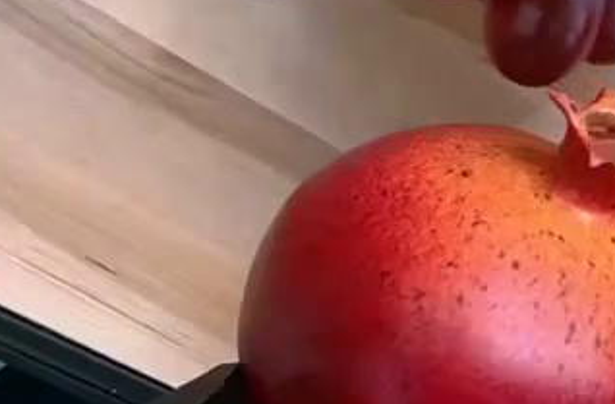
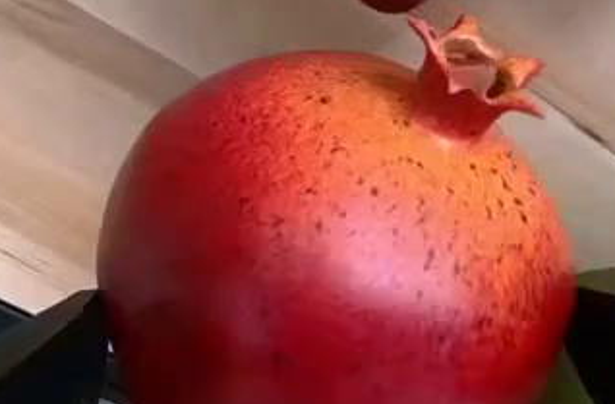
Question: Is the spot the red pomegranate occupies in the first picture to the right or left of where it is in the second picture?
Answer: right

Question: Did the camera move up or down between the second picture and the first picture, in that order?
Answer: up

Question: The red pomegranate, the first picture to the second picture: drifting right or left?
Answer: left

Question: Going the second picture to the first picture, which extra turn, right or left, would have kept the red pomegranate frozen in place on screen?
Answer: right

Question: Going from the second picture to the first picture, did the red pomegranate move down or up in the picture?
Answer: down

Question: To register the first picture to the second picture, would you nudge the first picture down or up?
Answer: up

